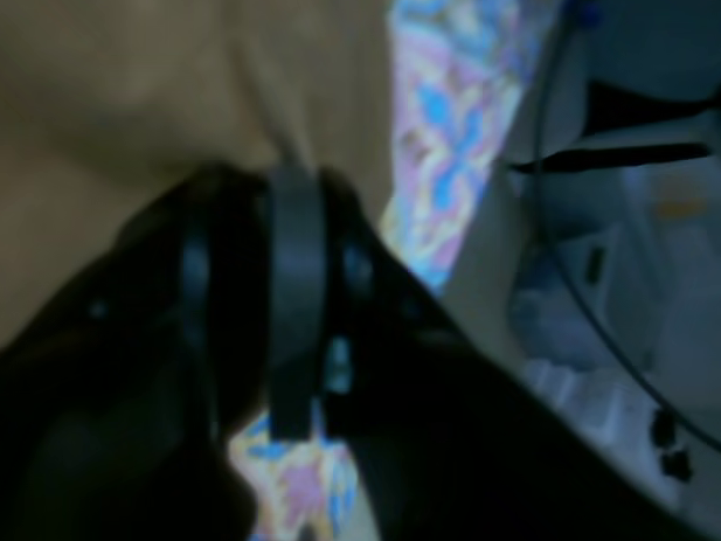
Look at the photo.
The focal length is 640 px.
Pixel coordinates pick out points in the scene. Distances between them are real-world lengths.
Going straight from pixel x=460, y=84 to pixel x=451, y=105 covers 0.011 m.
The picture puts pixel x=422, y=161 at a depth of 0.239 m.
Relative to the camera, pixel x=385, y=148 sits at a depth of 0.221 m.
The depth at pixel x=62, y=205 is 0.128 m.
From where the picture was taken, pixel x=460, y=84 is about 0.254 m away.
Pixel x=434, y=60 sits 0.242 m from the camera.
